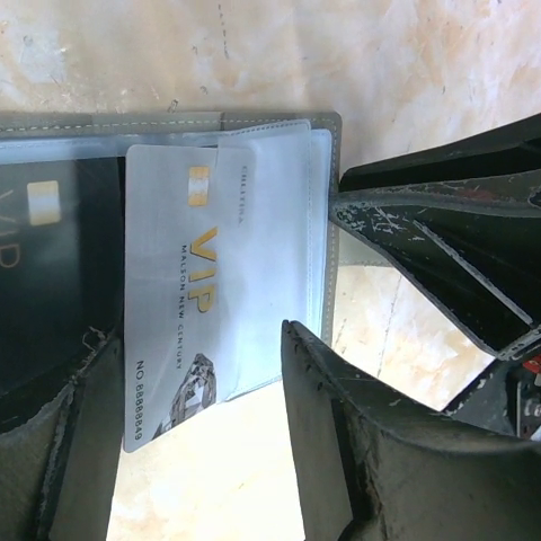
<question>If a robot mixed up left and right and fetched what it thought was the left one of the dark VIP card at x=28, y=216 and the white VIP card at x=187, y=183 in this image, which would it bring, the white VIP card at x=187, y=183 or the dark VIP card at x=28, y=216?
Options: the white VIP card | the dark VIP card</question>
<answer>the white VIP card</answer>
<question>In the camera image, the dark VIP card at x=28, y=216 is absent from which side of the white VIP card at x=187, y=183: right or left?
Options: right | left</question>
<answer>right</answer>
